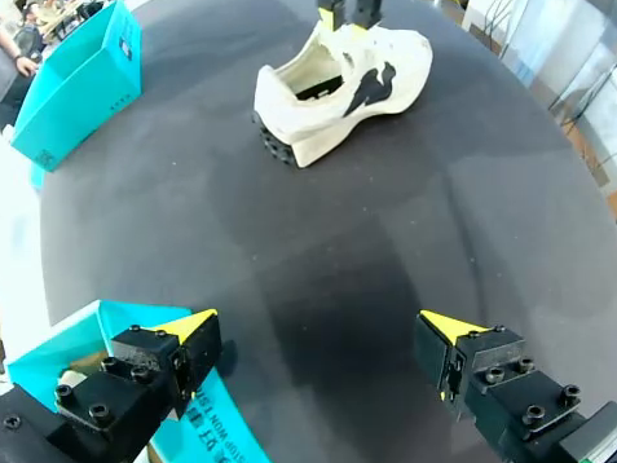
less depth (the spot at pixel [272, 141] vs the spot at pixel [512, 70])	spot at pixel [272, 141]
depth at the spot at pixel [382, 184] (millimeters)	310
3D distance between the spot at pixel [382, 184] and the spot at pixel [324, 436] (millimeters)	300
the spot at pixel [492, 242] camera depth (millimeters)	276
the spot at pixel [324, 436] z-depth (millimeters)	241
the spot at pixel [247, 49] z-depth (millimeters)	405
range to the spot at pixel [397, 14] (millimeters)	402
